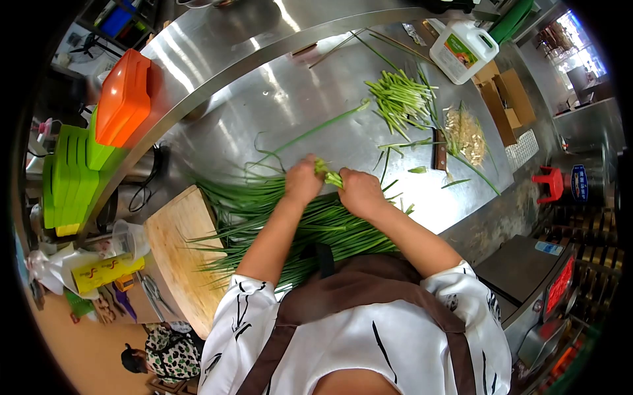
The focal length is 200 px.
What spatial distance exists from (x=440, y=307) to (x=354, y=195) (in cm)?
23.7

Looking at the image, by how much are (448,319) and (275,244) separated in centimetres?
30.3

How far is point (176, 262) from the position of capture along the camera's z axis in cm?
52.4

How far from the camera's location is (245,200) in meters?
0.52

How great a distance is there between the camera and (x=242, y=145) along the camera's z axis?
0.53 meters

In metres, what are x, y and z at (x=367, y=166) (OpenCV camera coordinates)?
(0.119, -0.081, 0.504)

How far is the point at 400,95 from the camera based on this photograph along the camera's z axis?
0.45 meters

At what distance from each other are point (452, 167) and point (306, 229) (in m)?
0.45

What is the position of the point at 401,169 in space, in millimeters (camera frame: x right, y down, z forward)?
(210, -77, 499)

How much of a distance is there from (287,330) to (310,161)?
0.33 meters

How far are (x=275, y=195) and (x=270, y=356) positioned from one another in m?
0.40

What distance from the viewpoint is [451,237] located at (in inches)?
51.39

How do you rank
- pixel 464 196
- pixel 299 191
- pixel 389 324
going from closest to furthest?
pixel 389 324
pixel 299 191
pixel 464 196

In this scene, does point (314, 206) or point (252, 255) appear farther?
point (314, 206)

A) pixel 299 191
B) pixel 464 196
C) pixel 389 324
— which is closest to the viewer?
pixel 389 324

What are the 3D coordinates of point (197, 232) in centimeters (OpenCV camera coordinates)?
(-36.3, 9.8, 51.3)

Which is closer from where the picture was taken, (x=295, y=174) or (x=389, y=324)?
(x=389, y=324)

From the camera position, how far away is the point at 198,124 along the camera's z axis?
0.54 meters

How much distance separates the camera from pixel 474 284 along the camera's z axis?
22.7cm

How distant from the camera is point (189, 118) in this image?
54.6cm

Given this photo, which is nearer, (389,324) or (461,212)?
(389,324)

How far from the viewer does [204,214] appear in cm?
50.9

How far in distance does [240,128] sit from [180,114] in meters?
0.28
